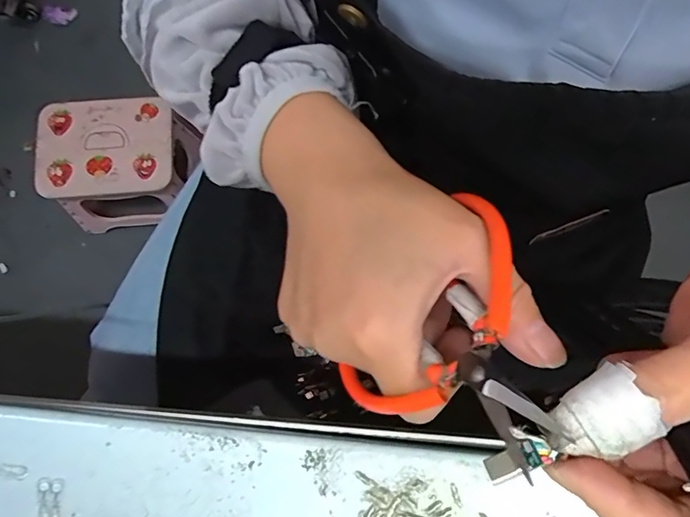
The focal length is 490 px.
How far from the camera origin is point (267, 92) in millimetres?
222

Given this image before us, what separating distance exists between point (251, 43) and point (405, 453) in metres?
0.208

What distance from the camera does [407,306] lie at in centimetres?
17.2

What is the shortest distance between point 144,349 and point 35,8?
96.9 centimetres

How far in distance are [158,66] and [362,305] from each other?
0.593 ft

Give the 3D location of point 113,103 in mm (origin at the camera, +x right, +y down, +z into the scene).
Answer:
(-401, -268, 852)

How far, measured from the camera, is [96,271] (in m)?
0.995

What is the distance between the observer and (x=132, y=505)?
20.1 centimetres

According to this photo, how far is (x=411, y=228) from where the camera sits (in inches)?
7.08

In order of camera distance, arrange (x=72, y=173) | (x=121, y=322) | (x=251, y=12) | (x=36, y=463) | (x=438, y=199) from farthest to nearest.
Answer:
(x=72, y=173) → (x=121, y=322) → (x=251, y=12) → (x=36, y=463) → (x=438, y=199)

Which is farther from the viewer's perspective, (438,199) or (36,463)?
(36,463)

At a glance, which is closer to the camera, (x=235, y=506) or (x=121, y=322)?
(x=235, y=506)

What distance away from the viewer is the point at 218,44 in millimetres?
239

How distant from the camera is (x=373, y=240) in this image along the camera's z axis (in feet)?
0.591

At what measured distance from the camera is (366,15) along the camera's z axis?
21.6 cm

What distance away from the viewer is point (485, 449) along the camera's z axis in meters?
0.206

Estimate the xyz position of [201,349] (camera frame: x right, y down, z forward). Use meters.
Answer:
(-0.136, 0.086, 0.467)

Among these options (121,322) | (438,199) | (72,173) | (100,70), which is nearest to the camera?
(438,199)

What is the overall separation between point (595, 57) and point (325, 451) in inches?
7.99

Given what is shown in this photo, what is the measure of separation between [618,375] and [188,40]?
234mm

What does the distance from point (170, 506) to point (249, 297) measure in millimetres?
267

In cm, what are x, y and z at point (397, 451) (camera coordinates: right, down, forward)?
(2.2, 8.2, 20.6)
